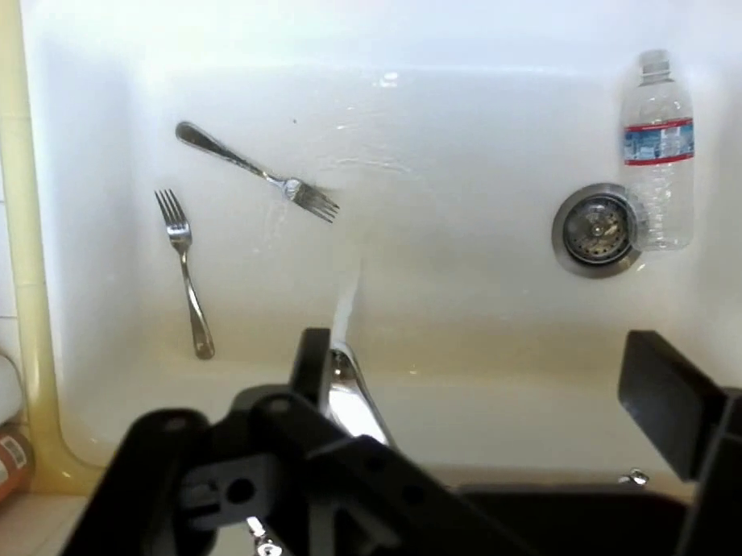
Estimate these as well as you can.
**Need the white bottle located at [657, 103]'s length. [centimeters] A rough figure will do. Number only.**
21

